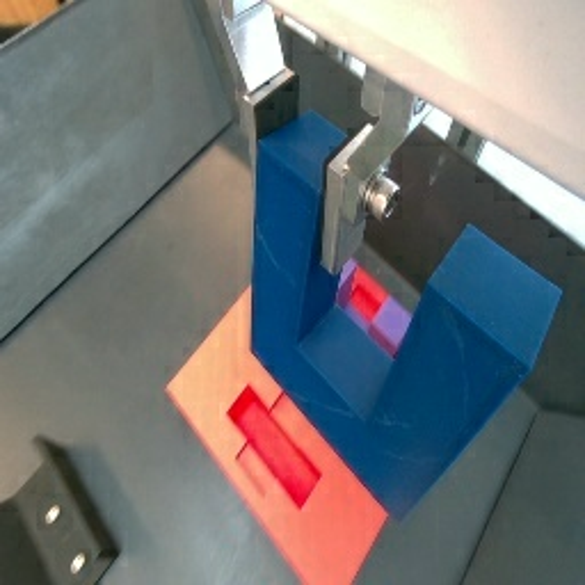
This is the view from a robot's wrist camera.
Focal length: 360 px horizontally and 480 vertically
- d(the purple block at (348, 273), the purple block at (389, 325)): 57 millimetres
